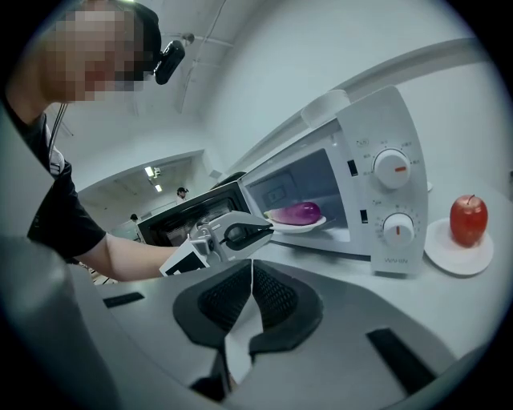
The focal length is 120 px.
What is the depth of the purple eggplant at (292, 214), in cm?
22.7
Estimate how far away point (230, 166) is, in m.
2.24
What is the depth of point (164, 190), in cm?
491.4
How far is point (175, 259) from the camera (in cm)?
14.6
